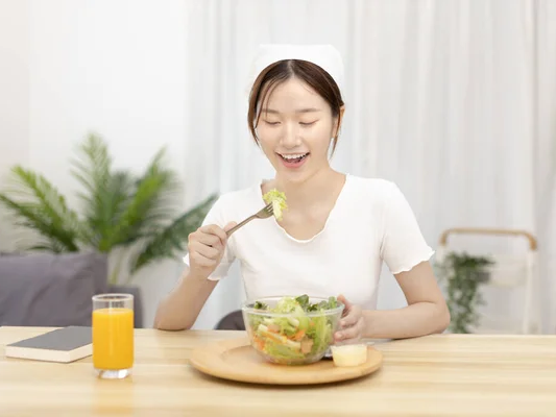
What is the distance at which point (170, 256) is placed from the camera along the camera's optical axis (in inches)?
158

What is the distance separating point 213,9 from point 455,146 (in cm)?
151

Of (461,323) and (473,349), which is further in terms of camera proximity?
(461,323)

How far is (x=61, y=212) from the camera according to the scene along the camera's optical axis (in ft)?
13.5

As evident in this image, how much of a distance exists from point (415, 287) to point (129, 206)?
7.78 feet

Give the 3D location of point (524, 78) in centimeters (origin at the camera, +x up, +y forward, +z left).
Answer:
(70, 410, -132)

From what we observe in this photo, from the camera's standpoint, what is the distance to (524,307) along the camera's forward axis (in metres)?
4.09

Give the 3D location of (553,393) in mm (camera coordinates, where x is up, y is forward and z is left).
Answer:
(-295, 1220, -439)

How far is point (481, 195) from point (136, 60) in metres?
2.05

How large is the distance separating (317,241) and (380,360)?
56 cm

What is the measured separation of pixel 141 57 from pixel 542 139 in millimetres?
2252

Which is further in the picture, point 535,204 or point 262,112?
point 535,204

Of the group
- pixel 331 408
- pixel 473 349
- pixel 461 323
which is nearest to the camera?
pixel 331 408

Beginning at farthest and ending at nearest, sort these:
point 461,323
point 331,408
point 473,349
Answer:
1. point 461,323
2. point 473,349
3. point 331,408

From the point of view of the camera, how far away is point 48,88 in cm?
436

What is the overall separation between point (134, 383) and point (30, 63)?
3453mm

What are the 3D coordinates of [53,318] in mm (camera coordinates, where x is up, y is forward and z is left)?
(-441, 3102, 899)

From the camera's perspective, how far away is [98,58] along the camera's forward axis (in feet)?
14.2

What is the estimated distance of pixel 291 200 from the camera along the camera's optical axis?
195 cm

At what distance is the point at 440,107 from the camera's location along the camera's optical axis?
4161mm

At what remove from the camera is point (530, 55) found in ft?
13.4

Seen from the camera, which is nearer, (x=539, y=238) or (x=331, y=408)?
(x=331, y=408)

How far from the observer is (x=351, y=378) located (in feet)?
4.20
